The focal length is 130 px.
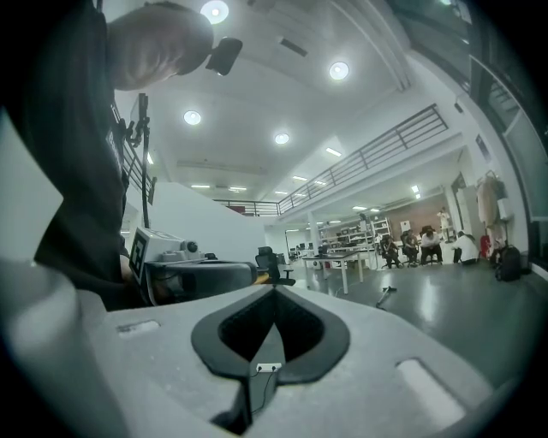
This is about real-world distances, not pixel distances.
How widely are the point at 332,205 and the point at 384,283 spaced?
3434mm

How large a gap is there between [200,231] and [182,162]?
4.506 metres

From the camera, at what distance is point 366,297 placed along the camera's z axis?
1.881 meters

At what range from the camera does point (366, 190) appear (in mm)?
3530

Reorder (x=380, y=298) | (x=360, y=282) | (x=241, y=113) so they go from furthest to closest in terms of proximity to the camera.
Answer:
(x=241, y=113), (x=360, y=282), (x=380, y=298)

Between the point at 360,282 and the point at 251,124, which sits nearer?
the point at 360,282

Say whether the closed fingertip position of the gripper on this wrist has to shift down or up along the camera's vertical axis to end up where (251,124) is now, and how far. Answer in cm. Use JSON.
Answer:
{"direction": "up", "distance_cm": 367.1}

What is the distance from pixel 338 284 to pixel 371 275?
40.76 inches

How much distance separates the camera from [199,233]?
3666 millimetres

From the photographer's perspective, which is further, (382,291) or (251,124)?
(251,124)

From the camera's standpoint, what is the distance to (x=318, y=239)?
5.357m

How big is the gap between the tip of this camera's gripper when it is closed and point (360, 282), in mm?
3613

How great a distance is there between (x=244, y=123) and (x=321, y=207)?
450.3 centimetres

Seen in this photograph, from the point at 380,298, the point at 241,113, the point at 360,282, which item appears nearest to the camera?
the point at 380,298

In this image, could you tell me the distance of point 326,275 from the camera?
12.186 ft

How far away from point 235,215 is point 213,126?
11.792 ft

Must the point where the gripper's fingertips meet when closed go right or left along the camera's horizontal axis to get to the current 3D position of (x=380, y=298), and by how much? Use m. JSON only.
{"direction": "right", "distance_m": 1.788}

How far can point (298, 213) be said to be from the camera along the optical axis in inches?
246.19

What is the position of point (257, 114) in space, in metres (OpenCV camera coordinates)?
(-0.625, -3.738, 3.825)

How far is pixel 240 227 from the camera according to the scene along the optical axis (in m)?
4.790

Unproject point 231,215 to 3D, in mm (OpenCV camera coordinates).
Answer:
(-1629, -140, 4706)

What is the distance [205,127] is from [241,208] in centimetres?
417.4

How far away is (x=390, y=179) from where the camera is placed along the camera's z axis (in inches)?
109.51

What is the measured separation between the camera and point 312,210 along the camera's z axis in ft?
18.169

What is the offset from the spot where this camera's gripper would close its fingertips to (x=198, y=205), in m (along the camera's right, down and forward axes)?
(-2.570, -0.495, 3.842)

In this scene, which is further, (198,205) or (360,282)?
(198,205)

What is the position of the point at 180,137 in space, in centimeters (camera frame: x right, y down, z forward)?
(-389.7, -336.9, 406.7)
